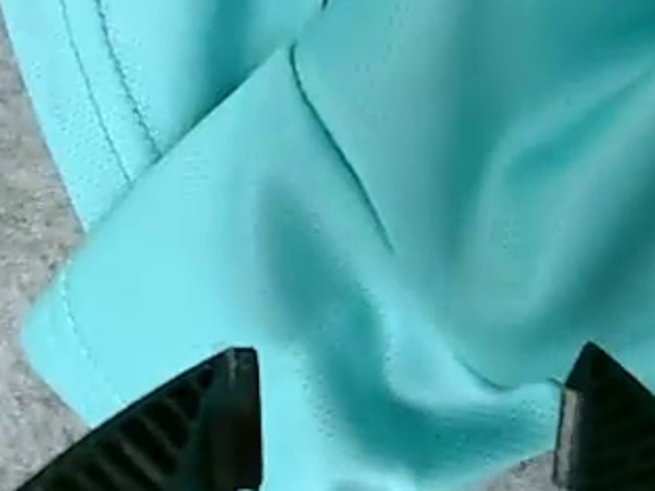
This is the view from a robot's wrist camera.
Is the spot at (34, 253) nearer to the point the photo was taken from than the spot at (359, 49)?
no

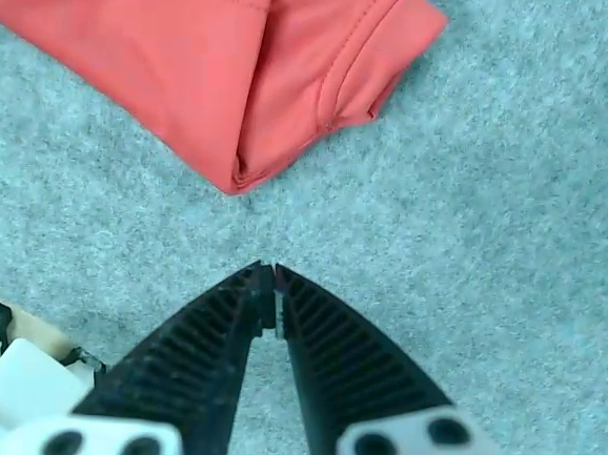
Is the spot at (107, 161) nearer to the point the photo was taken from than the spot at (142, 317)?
yes

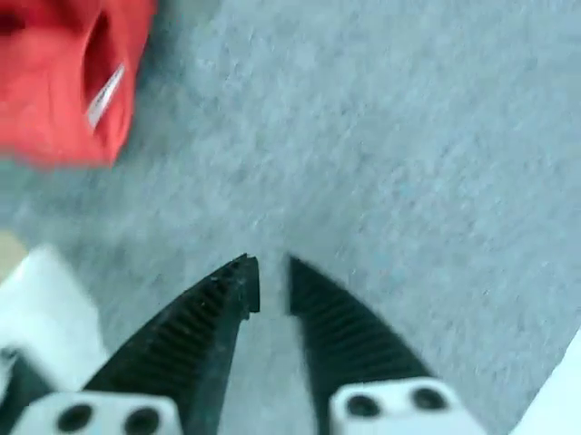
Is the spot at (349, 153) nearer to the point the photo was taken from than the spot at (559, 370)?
yes

